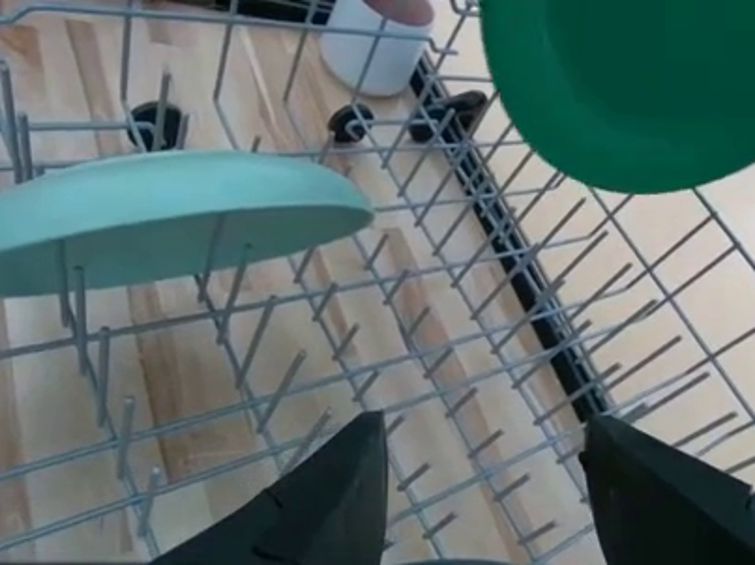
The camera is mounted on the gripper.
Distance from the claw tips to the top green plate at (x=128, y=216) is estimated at 0.154 m.
